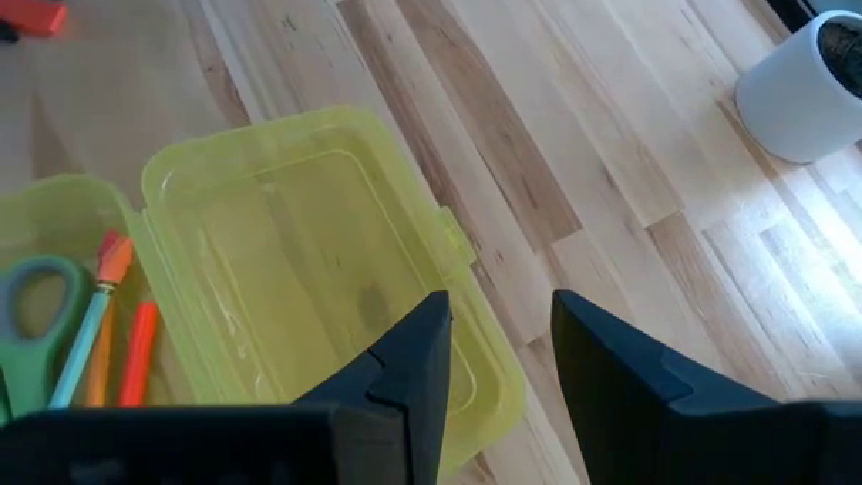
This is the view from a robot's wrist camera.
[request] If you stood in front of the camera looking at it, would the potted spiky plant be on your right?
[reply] No
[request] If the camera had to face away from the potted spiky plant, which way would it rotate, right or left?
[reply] Left
